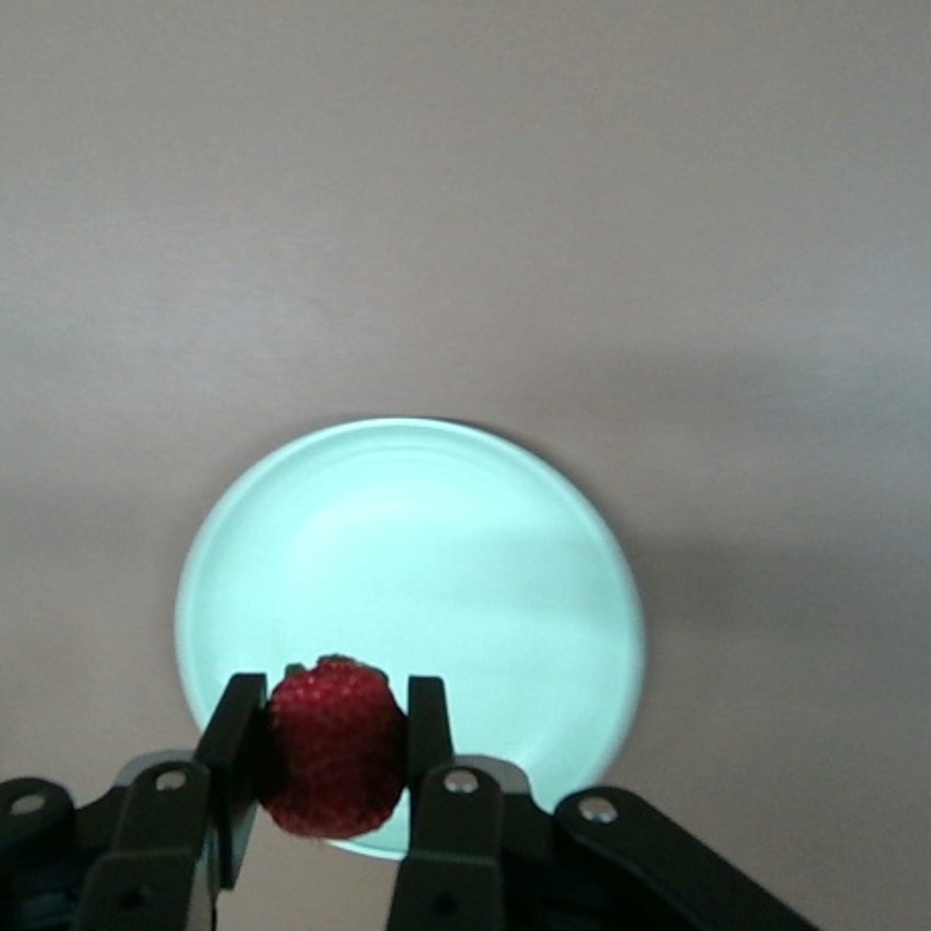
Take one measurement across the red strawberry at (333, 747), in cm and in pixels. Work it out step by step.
Physical size ~ 3.2 cm
Endpoints: (330, 839), (336, 658)
Apparent size = sqrt((336 - 330)**2 + (839 - 658)**2) = 181 px
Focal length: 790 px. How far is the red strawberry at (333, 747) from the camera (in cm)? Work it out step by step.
Distance = focal length * physical size / apparent size = 790 * 3.2 / 181 = 14.0 cm
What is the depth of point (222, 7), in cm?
34.4
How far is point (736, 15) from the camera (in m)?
0.320
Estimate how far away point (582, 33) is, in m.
0.328
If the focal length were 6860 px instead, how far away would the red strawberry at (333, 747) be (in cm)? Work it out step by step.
Distance = focal length * physical size / apparent size = 6860 * 3.2 / 181 = 121.3 cm
